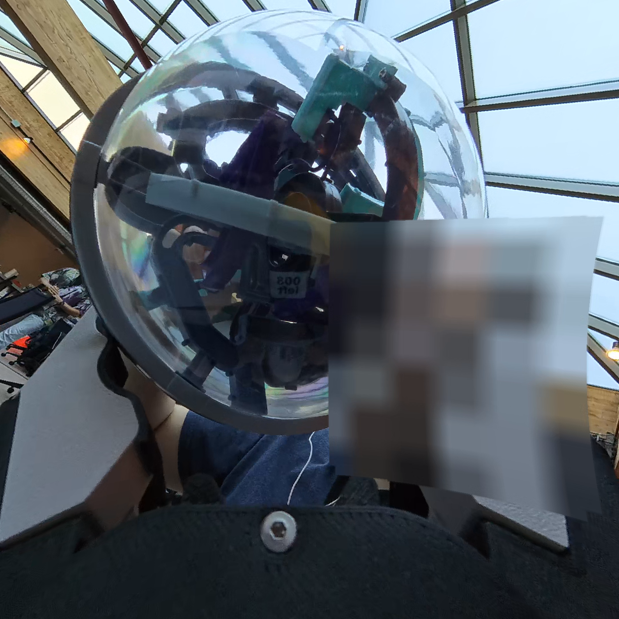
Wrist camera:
Query: How much distance separates the camera from the surface at column 204, row 411? Measure in inches. Round it.
Result: 4 inches
Query: Give the 3D distance separating the surface at column 101, row 354 and the surface at column 543, row 31. Measure in inches. Round it.
Result: 155 inches
Query: Depth ordering question: the surface at column 120, row 506 in front of the surface at column 101, row 354 relative to the camera?
Result: yep
Query: How far is it from the surface at column 249, row 377 over to the surface at column 80, row 57? Measure in inches. Round it.
Result: 200 inches
Query: Please compute the straight-line distance between the surface at column 560, row 45 and the surface at column 120, row 506. Measure in inches. Round it.
Result: 155 inches
Query: Which lies at a shorter distance from the camera: the surface at column 543, row 31 or the surface at column 249, row 377?
Result: the surface at column 249, row 377
Query: I need to know: is the surface at column 560, row 45 over 200 inches from the camera?
Result: nope
Query: Give me the range from the camera to the surface at column 80, row 57. Measure in inches. Round it.
Result: 134 inches
